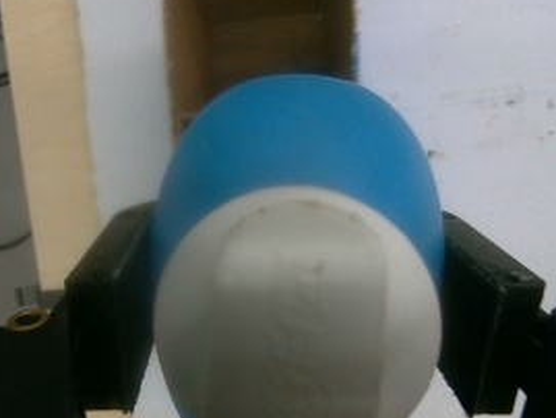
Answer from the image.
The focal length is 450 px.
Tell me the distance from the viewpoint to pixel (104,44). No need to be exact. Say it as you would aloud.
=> forty centimetres
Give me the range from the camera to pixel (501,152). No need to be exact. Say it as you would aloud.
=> forty centimetres
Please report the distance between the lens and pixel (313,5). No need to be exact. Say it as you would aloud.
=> thirty-seven centimetres
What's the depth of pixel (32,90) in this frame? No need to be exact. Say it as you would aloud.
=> forty-two centimetres
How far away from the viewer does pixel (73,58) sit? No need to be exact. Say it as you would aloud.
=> forty-one centimetres
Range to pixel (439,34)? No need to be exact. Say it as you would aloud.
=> thirty-nine centimetres
